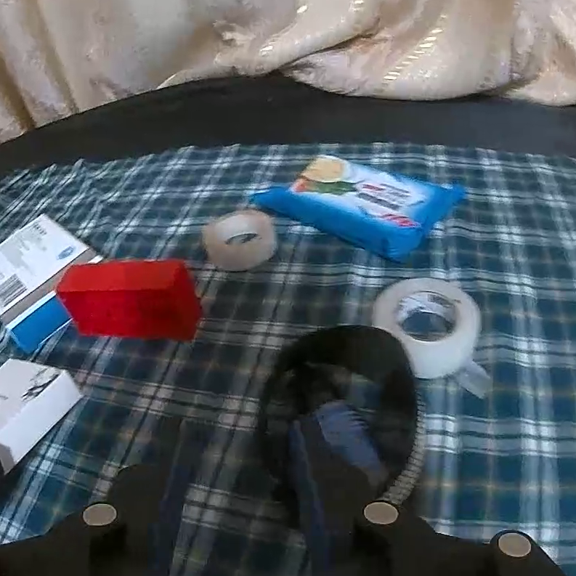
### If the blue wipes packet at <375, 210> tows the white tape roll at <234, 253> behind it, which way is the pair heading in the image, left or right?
Right.

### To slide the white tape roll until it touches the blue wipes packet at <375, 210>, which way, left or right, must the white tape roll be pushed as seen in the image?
Right.

